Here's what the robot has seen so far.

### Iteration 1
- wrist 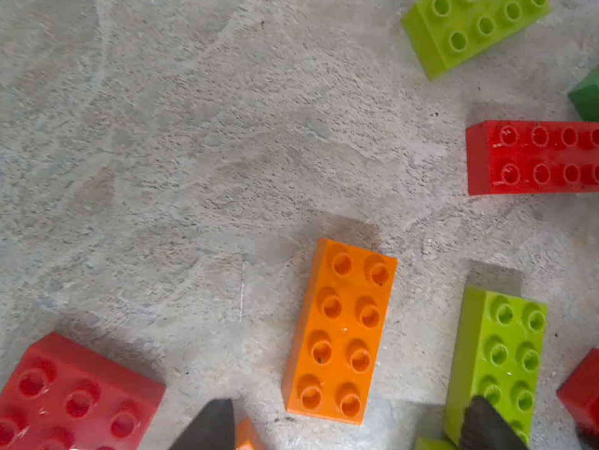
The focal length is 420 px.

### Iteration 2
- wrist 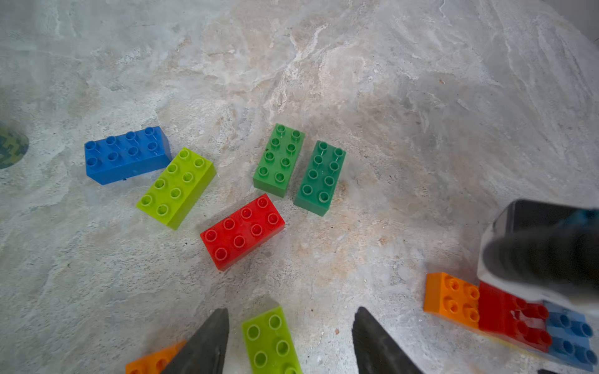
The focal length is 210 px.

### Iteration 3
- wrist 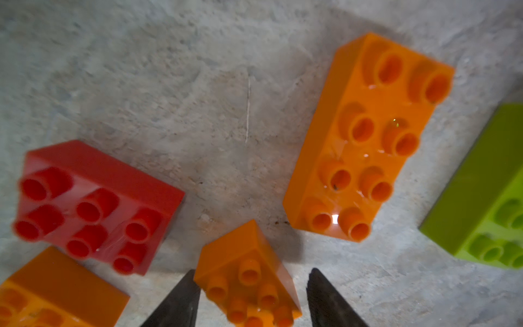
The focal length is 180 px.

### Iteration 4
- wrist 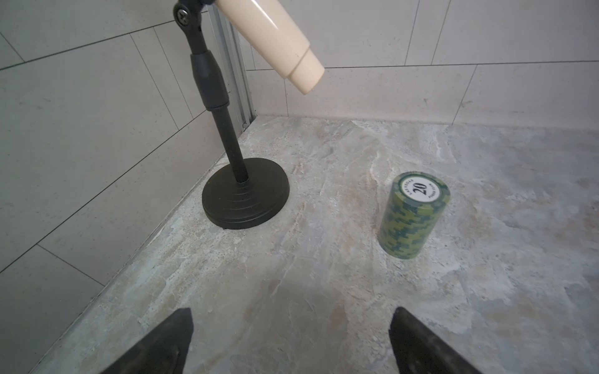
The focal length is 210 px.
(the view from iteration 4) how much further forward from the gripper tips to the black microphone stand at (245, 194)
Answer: 167 mm
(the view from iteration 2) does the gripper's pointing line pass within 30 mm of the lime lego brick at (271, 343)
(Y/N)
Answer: N
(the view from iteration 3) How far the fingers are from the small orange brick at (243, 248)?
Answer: 29 mm
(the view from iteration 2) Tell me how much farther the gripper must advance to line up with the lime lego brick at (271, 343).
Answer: 22 mm
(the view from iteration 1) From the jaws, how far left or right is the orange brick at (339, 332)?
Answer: left by 3 mm
